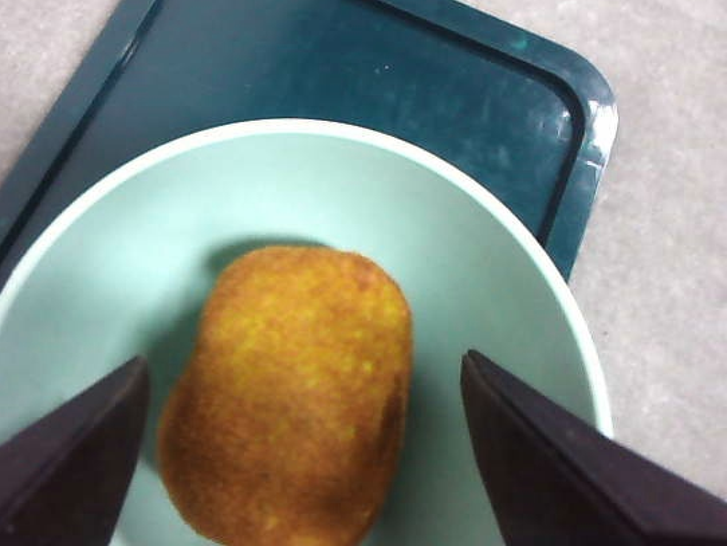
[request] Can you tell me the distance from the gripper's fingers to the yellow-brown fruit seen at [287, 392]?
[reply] Approximately 0.8 cm.
